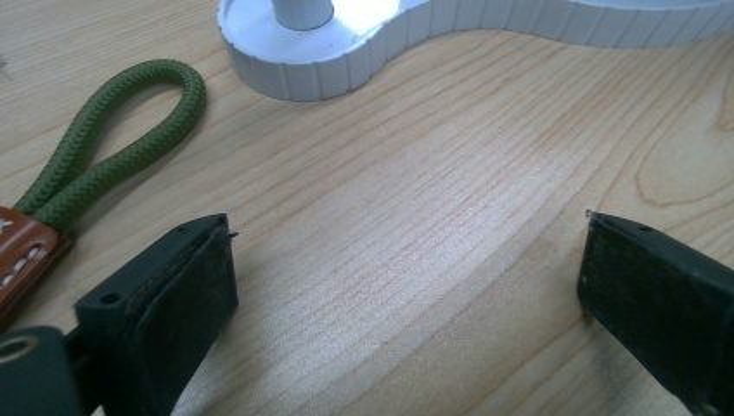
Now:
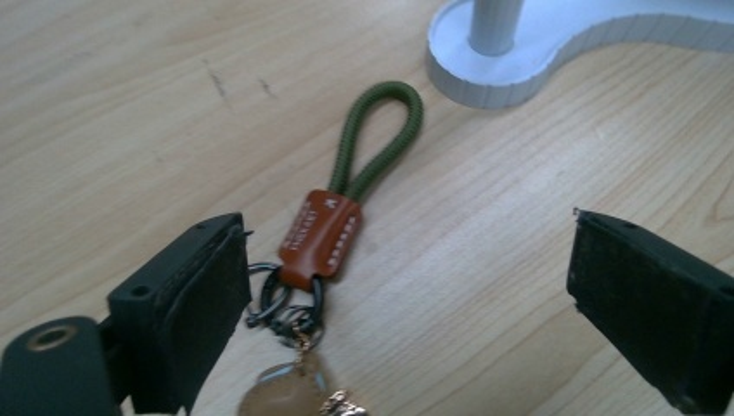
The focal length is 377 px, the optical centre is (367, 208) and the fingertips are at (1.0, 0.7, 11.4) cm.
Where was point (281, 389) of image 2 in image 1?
out of view
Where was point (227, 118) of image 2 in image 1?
out of view
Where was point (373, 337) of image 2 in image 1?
out of view
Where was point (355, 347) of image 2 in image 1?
out of view
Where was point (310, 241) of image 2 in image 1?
out of view
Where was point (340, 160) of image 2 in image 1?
[53, 162]
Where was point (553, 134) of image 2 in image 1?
[379, 134]
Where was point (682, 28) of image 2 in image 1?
[544, 11]
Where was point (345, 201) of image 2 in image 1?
[29, 225]
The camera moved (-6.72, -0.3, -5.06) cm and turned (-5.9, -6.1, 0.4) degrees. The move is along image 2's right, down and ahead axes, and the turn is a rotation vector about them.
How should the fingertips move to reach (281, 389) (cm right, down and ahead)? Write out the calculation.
Match in image 1: out of view, so can't triangulate
Depth by eye ≈ 13.4 cm
Right of the camera = (x - centre x) × depth / focal length = (281 - 367) × 13.4 / 377 = -3.1 cm
Down from the camera = (y - centre y) × depth / focal length = (389 - 208) × 13.4 / 377 = 6.4 cm
From the fingertips = (right, down, depth) - fingertips = (-3.1, 6.4, 13.4) - (1.0, 0.7, 11.4) = (-4.1, 5.7, 2.0) cm
Between the fingers? no
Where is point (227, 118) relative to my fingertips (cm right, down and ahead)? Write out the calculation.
Match in image 1: out of view, so can't triangulate
Depth by eye ≈ 19.0 cm
Right of the camera = (x - centre x) × depth / focal length = (227 - 367) × 19.0 / 377 = -7.1 cm
Down from the camera = (y - centre y) × depth / focal length = (118 - 208) × 19.0 / 377 = -4.5 cm
From the fingertips = (right, down, depth) - fingertips = (-7.1, -4.5, 19.0) - (1.0, 0.7, 11.4) = (-8.1, -5.2, 7.6) cm
Between the fingers? no
